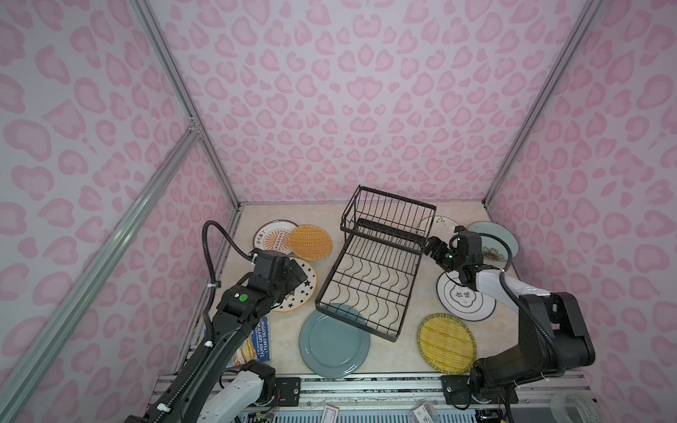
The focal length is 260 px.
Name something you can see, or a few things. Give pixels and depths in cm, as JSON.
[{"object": "white plate dark rings", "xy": [465, 303], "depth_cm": 91.4}, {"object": "black wire dish rack", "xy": [370, 287], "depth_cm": 93.3}, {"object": "orange woven round plate", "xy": [309, 242], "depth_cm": 106.5}, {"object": "white plate floral sprigs", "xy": [441, 227], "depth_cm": 88.9}, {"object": "blue illustrated children's book", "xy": [255, 346], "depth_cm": 80.7}, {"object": "white plate orange sunburst", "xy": [275, 235], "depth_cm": 110.5}]
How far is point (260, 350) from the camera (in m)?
0.800
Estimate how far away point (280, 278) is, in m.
0.593
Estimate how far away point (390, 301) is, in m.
0.901
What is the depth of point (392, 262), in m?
0.995
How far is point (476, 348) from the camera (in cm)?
80.6
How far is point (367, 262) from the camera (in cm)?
99.8
